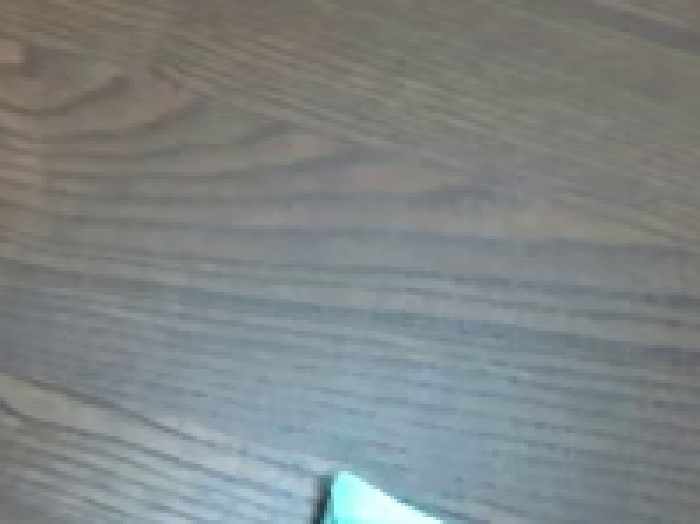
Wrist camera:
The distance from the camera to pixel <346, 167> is 43.9 cm.
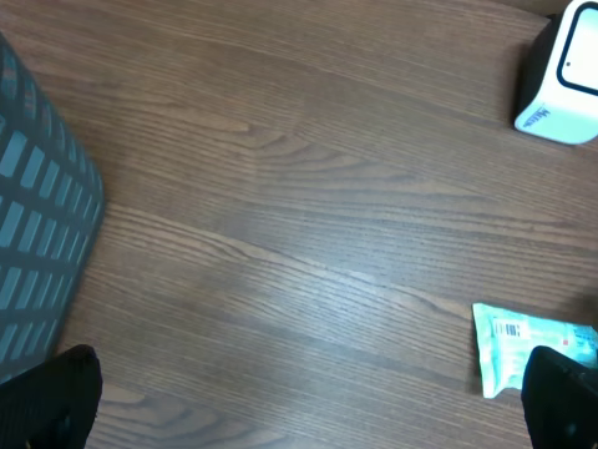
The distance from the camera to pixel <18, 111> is 21.9 cm.
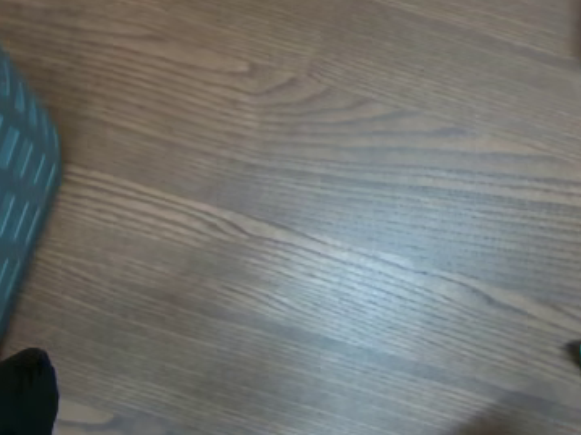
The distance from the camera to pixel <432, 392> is 38.8 cm.
